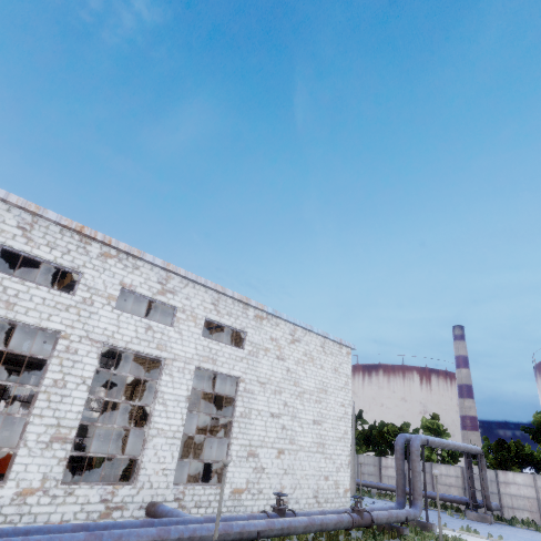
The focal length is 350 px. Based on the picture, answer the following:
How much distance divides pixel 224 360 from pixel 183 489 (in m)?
5.98

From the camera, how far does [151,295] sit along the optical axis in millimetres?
16621

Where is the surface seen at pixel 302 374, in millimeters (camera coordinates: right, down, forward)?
(2026, 6700, 22379)

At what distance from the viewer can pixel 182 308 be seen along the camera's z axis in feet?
57.7

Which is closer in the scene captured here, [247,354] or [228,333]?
[247,354]

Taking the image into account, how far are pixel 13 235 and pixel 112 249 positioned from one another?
11.8 feet

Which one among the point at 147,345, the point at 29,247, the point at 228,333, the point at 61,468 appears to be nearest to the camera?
the point at 61,468

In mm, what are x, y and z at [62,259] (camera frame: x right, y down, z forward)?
(-8331, -359, 14364)

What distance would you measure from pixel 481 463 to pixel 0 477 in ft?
113

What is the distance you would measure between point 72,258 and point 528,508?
3881 cm

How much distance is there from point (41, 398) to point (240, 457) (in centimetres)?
965

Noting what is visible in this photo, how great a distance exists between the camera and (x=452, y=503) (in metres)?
32.7

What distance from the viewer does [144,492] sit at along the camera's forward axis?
14164 millimetres

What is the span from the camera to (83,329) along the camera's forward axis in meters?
14.2

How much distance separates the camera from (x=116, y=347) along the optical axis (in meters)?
15.1

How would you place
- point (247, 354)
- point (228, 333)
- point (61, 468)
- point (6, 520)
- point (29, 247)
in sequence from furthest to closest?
point (228, 333) → point (247, 354) → point (29, 247) → point (61, 468) → point (6, 520)

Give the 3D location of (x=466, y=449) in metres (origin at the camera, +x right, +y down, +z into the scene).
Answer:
(14.96, 13.78, 26.47)

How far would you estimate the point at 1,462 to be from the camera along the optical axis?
2172 cm

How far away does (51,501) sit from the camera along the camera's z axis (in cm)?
1206

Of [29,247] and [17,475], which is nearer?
[17,475]

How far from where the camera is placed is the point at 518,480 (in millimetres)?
30014

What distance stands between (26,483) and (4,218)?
30.6 feet

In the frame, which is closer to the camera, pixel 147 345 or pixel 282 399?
pixel 147 345
